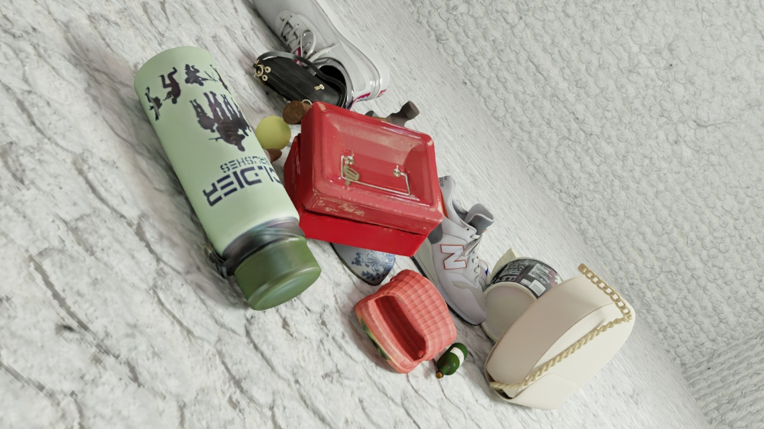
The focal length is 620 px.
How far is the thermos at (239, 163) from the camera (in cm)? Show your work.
Edges: (169, 50), (284, 303)
Physical size across the view ≈ 23.7 cm
Size in the image = √((284 - 169)² + (303 - 50)²) = 278 px
Distance from the camera = focal length · physical size / size in the image = 620 · 23.7 / 278 = 52.9 cm
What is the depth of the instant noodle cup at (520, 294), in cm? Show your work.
Edges: (483, 331), (551, 267)
Physical size across the view ≈ 14.9 cm
Size in the image = √((551 - 483)² + (331 - 267)²) = 93 px
Distance from the camera = focal length · physical size / size in the image = 620 · 14.9 / 93 = 99.3 cm
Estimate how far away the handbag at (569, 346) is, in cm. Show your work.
Edges: (502, 399), (613, 289)
Physical size across the view ≈ 21.9 cm
Size in the image = √((613 - 502)² + (399 - 289)²) = 156 px
Distance from the camera = focal length · physical size / size in the image = 620 · 21.9 / 156 = 87.0 cm
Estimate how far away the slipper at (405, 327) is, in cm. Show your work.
Edges: (382, 285), (434, 357)
Physical size across the view ≈ 10.4 cm
Size in the image = √((434 - 382)² + (357 - 285)²) = 89 px
Distance from the camera = focal length · physical size / size in the image = 620 · 10.4 / 89 = 72.4 cm
